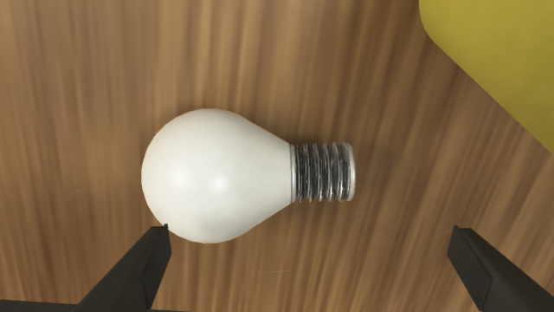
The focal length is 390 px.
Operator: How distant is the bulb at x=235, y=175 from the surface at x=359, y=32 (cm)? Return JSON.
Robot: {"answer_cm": 8.4}
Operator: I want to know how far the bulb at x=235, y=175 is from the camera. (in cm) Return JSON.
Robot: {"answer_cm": 14.3}
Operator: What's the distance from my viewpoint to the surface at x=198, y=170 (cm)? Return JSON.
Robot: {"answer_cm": 14.0}
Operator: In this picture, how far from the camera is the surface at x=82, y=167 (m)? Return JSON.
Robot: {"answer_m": 0.196}
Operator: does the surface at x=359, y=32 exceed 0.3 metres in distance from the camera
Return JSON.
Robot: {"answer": false}
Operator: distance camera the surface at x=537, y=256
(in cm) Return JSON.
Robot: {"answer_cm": 23.1}
